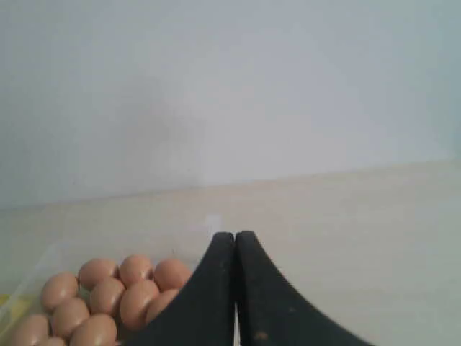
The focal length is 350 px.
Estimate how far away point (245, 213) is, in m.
0.610
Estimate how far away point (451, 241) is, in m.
0.481
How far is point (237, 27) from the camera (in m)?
0.561
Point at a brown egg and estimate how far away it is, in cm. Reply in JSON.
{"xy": [137, 298], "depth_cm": 39.7}
